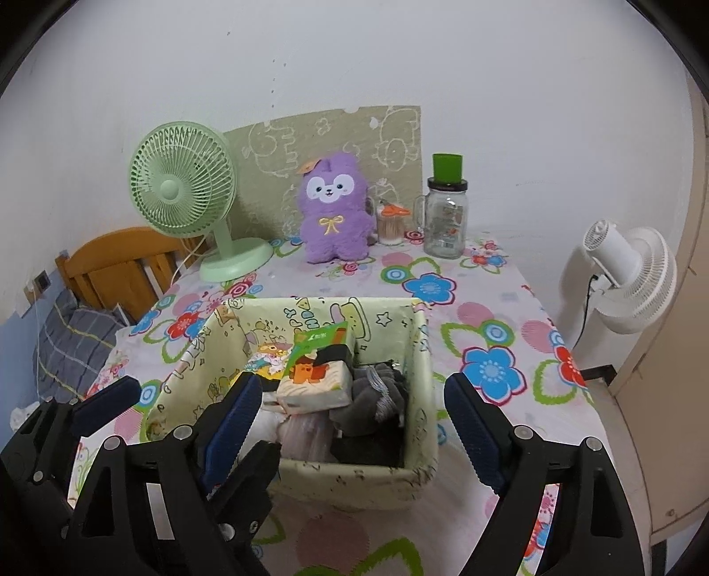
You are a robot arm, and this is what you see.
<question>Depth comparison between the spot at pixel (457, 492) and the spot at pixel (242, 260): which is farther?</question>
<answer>the spot at pixel (242, 260)</answer>
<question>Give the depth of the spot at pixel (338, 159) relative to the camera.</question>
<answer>0.494 meters</answer>
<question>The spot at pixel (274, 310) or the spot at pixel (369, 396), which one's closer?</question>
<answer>the spot at pixel (369, 396)</answer>
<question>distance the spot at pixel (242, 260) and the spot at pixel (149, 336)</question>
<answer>0.237 meters</answer>
